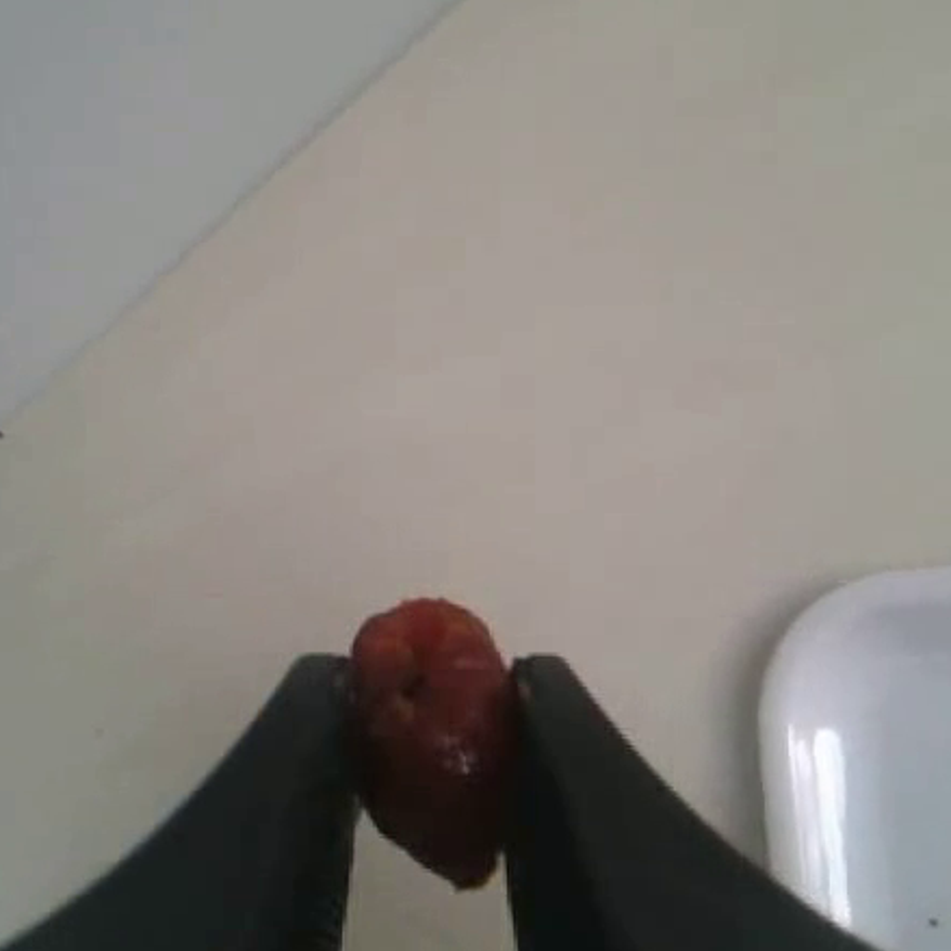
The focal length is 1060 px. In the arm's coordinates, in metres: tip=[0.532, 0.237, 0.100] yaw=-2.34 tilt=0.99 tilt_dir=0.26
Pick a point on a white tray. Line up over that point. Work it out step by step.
White tray: at (943, 707)
Spot straight below the gripper: (945, 656)
Error right in the image ≈ -0.002 m
Error up in the image ≈ -0.010 m
Image right, in the arm's axes = (cos(yaw), sin(yaw)) = (cos(-2.34), sin(-2.34)) = (-0.696, -0.718)
Image up, in the arm's axes = (-sin(yaw), cos(yaw)) = (0.718, -0.696)
Move = error right · image right + error up · image up = -0.002 · (-0.696, -0.718) + (-0.010) · (0.718, -0.696) = (-0.006, 0.008) m
Goal = tip + move = (0.532, 0.237) + (-0.006, 0.008) = (0.526, 0.245) m
Length of the move = √((-0.006)² + 0.008²) = 0.010 m
Lined up already (within 0.02 m)? 0.010 < 0.02, so yes
